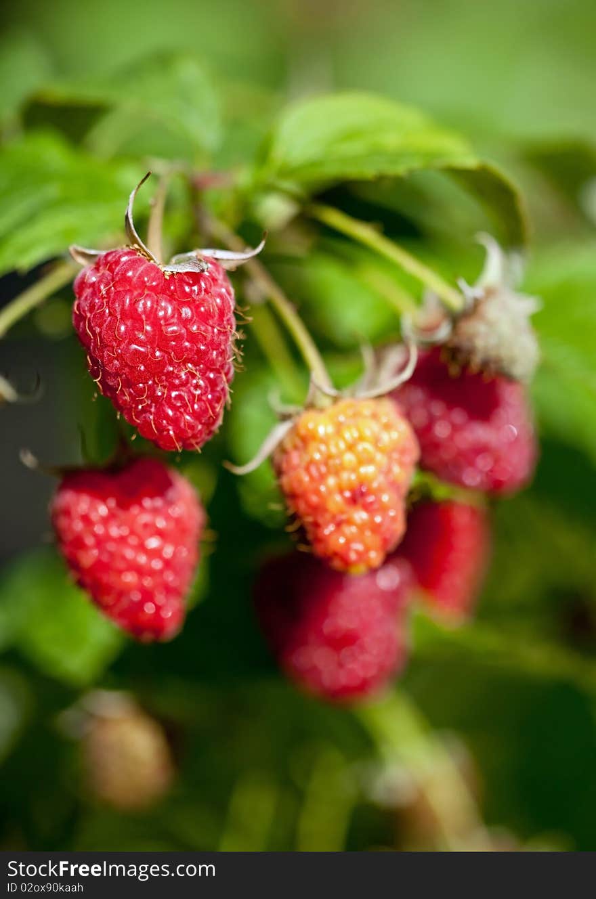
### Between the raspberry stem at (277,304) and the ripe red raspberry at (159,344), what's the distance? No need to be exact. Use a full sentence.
A straight line from the raspberry stem at (277,304) to the ripe red raspberry at (159,344) would be 28 millimetres long.

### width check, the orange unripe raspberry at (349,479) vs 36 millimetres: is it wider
No.

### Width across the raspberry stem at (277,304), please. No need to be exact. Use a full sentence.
The raspberry stem at (277,304) measures 2 millimetres across.

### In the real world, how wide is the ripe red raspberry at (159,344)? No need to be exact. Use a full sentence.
Edge to edge, the ripe red raspberry at (159,344) spans 16 millimetres.

